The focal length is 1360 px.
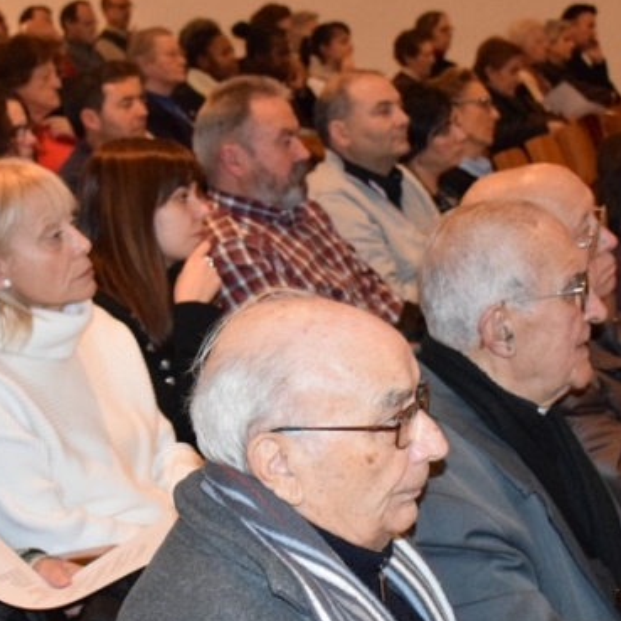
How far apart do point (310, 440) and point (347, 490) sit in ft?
0.24

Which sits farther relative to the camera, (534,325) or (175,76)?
(175,76)

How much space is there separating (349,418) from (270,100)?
2.74m

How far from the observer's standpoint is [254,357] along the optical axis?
1491mm

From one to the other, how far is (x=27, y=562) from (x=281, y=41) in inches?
277

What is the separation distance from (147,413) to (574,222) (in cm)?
97

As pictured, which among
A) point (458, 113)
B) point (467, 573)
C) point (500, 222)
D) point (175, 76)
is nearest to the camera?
point (467, 573)

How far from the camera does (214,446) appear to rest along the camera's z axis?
1505 millimetres

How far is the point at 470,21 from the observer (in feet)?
39.5

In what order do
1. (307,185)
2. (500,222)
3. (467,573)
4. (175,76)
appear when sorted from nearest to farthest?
1. (467,573)
2. (500,222)
3. (307,185)
4. (175,76)

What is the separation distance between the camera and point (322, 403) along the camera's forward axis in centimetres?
148

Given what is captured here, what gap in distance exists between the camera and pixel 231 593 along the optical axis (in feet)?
4.37

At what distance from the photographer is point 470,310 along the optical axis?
219cm

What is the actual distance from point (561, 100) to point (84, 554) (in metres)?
7.46

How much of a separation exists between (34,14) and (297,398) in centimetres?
837

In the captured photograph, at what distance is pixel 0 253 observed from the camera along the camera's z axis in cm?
258

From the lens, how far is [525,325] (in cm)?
218

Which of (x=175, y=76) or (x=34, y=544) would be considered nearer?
(x=34, y=544)

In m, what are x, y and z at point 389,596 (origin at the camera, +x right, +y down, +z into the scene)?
(0.10, 0.35, 1.64)

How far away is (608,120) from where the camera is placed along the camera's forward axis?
810 cm

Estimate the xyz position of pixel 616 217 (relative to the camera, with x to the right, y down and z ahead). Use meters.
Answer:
(0.82, -0.25, 3.69)

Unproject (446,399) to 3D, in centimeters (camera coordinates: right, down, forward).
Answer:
(21, 14, 215)

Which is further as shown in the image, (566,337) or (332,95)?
(332,95)
